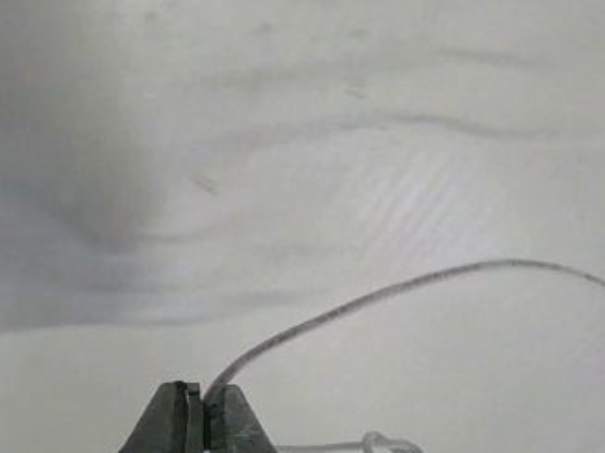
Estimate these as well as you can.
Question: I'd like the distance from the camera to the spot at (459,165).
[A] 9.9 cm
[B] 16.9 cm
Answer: [B] 16.9 cm

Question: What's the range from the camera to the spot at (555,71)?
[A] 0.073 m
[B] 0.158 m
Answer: [B] 0.158 m

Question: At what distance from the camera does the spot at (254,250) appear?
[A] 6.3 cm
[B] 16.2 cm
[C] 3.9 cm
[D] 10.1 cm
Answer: [B] 16.2 cm

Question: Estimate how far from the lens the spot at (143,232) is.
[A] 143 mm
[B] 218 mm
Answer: [A] 143 mm

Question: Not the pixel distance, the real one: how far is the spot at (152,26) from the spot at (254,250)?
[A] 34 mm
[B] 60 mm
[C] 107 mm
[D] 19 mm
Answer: [B] 60 mm

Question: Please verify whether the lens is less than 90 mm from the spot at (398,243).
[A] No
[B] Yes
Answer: [A] No

